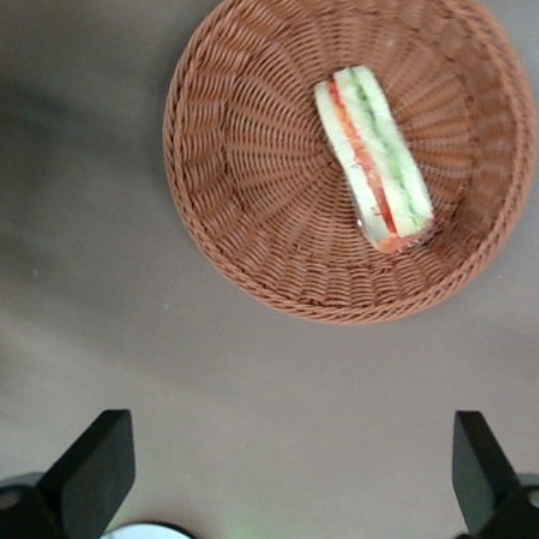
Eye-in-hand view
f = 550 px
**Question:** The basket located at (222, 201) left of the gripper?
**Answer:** Yes.

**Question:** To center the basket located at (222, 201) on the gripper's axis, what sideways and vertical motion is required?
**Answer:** You'd move 0.088 m to the left and 0.035 m up.

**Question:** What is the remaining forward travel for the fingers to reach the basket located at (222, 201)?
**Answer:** 0.331 m in the pointing direction.

